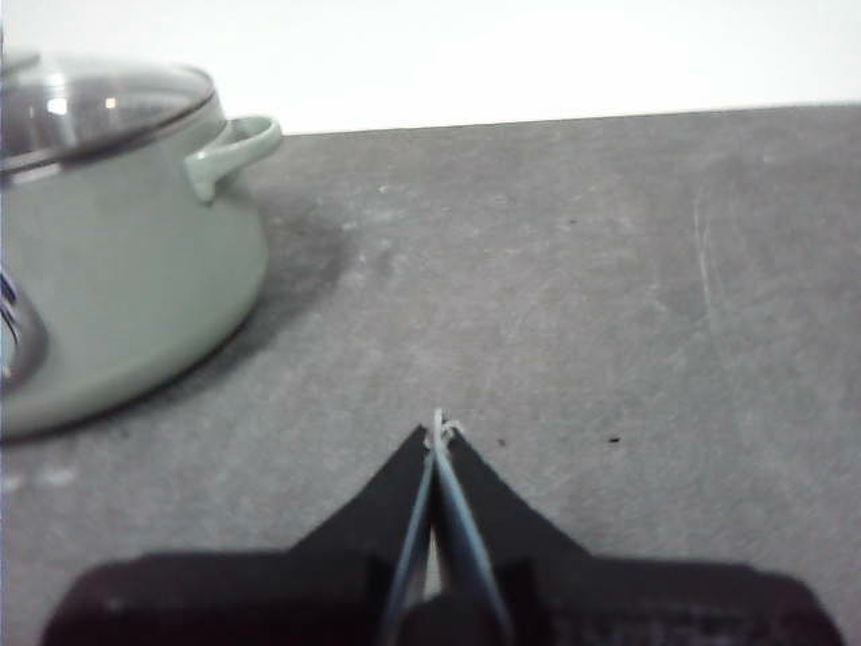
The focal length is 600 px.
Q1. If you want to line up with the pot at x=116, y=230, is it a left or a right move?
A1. left

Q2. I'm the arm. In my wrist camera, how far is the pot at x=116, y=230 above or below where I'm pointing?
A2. 9 mm up

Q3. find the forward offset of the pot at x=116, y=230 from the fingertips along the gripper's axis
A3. approximately 163 mm

